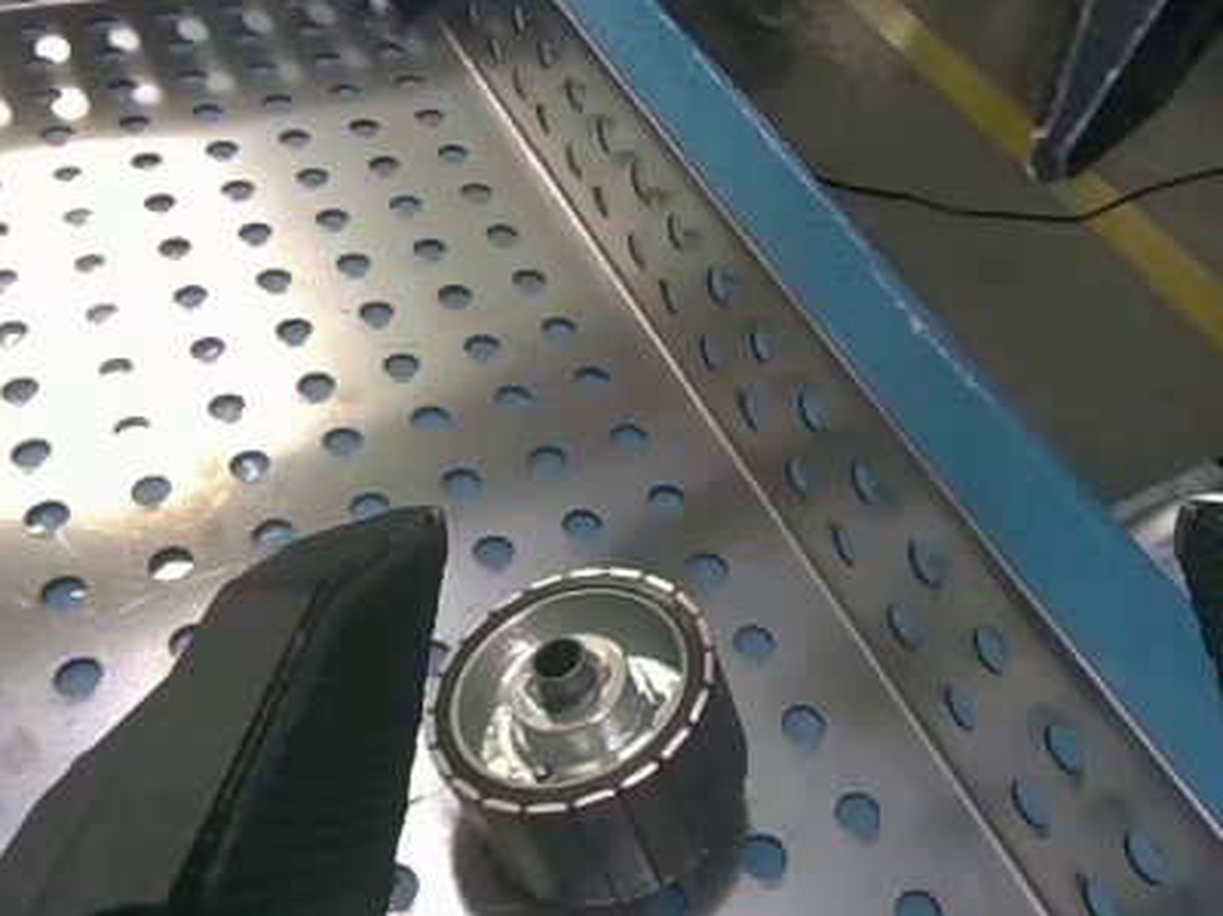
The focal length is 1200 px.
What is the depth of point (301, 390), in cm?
20.7
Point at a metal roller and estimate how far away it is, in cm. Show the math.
Location: (583, 736)
Edge pixels: (533, 585), (642, 897)
Size in pixels = √((642 − 533)² + (897 − 585)²) = 330 px
Physical size ≈ 4.2 cm
Distance = focal length × physical size ÷ size in pixels = 1200 × 4.2 ÷ 330 = 15.3 cm
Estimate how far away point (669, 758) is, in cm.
13.9
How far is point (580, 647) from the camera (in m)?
0.14
